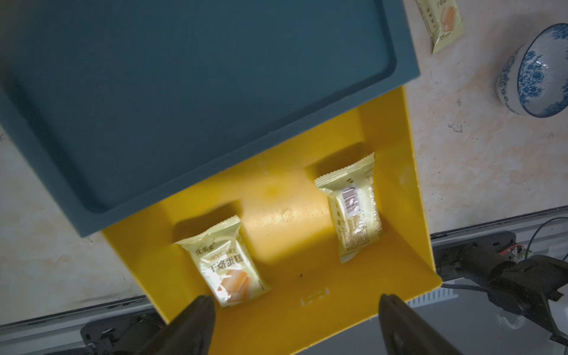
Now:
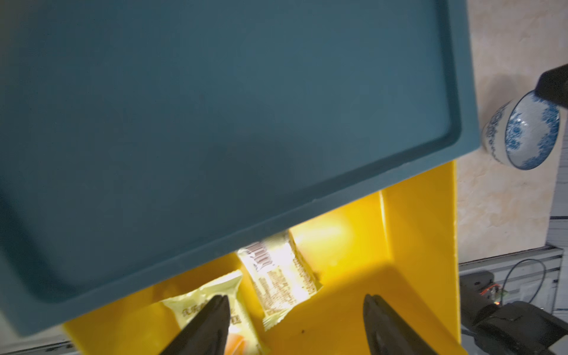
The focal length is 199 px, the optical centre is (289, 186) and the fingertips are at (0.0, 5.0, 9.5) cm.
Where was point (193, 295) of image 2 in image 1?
[203, 239]
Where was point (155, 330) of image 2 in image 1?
[178, 266]
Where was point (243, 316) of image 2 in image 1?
[244, 255]
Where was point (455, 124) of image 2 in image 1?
[389, 57]
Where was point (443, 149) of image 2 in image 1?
[381, 81]
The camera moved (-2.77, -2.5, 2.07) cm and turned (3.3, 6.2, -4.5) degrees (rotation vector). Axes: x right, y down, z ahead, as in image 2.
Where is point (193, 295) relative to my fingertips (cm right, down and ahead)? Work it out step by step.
In image 1: (203, 239)
Lens distortion: small
With the camera's turn undone = (203, 239) rotated by (-3.3, -6.2, 4.5) degrees = (170, 247)
Disparity in y = 247 - 295 = -48 px
Pixels from centre = 247 - 186 = 61 px
Depth = (focal length * move down - pixels from centre * move ahead) / disparity = (199 * (-2.5) - 61 * 2.07) / (-48) = (-497.5 - 126.27) / (-48) = -623.77 / (-48) = 13.0 cm
Right of the camera: about -6.3 cm
Down from the camera: about 6.6 cm
From the fingertips = (right, down, depth) - fingertips = (-6.3, 6.6, 13.0) - (0.0, 5.0, 9.5) = (-6.3, 1.6, 3.5) cm
If I closed now, would that point be between the fingertips? no
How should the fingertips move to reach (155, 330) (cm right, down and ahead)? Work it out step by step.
In image 1: (178, 266)
Lens distortion: small
With the camera's turn undone = (178, 266) rotated by (-3.3, -6.2, 4.5) degrees = (137, 275)
Disparity in y = 275 - 330 = -55 px
Pixels from centre = 275 - 186 = 89 px
Depth = (focal length * move down - pixels from centre * move ahead) / disparity = (199 * (-2.5) - 89 * 2.07) / (-55) = (-497.5 - 184.23) / (-55) = -681.73 / (-55) = 12.4 cm
Right of the camera: about -8.5 cm
Down from the camera: about 8.4 cm
From the fingertips = (right, down, depth) - fingertips = (-8.5, 8.4, 12.4) - (0.0, 5.0, 9.5) = (-8.5, 3.4, 2.9) cm
If I closed now, would that point be between the fingertips? no
